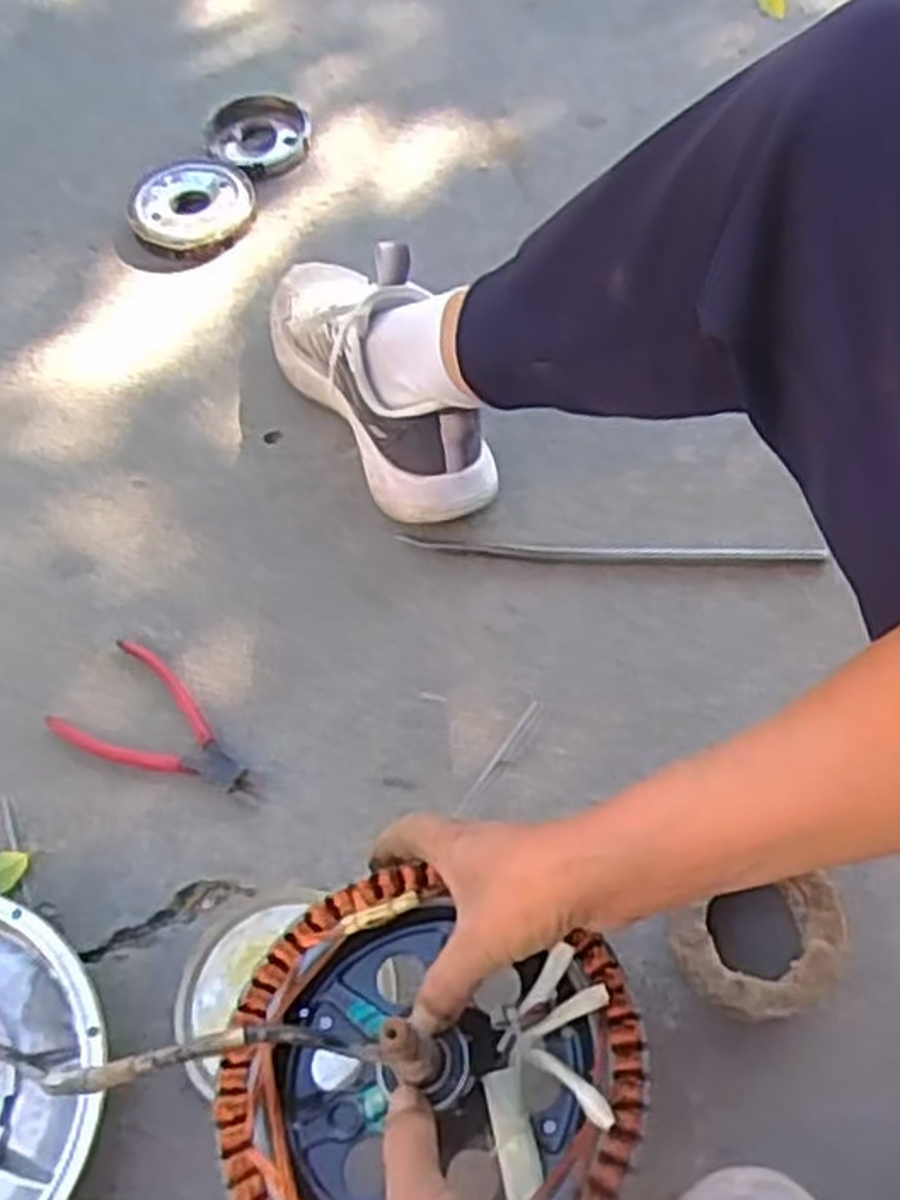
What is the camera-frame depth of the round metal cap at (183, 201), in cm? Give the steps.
Opposite edges: (127, 207), (255, 207)
Real size across the line of sight ≈ 10.9 cm
Size in the image = 255 - 127 = 128 px
Focal length ≈ 1040 px
Depth = focal length × real size / size in the image = 1040 × 10.9 / 128 = 88.6 cm
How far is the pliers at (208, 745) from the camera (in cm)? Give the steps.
Opposite edges: (119, 649), (250, 771)
Real size across the line of sight ≈ 11.6 cm
Size in the image = √((250 - 119)² + (771 - 649)²) = 179 px
Depth = focal length × real size / size in the image = 1040 × 11.6 / 179 = 67.4 cm
